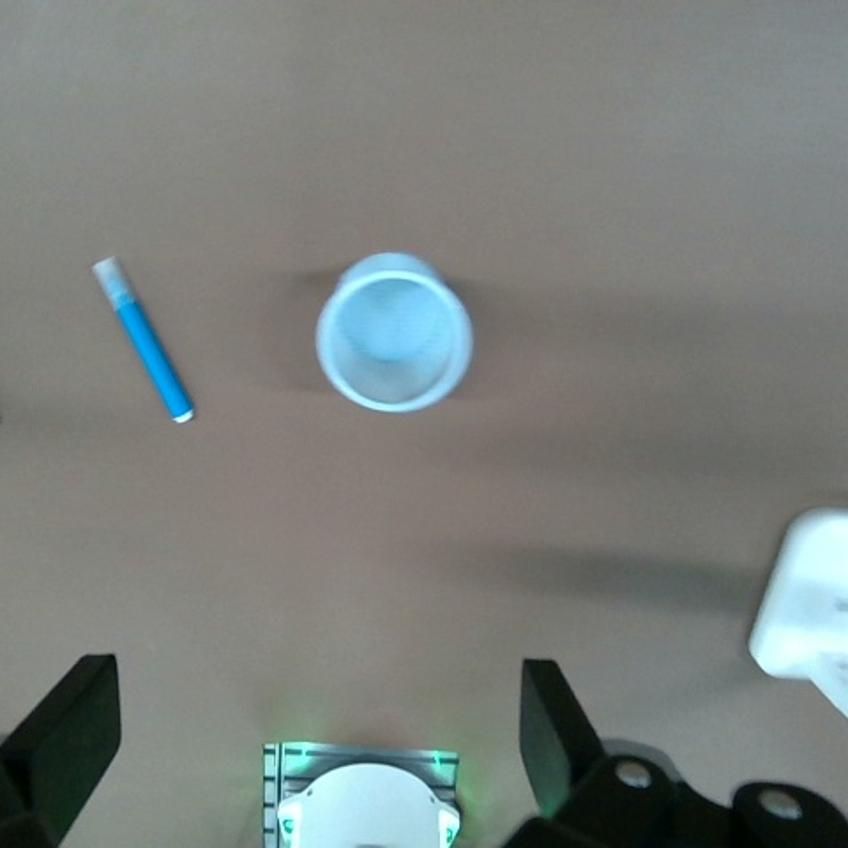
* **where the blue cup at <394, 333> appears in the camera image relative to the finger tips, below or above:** above
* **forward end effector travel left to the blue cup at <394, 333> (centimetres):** 35.5
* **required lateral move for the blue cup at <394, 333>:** right
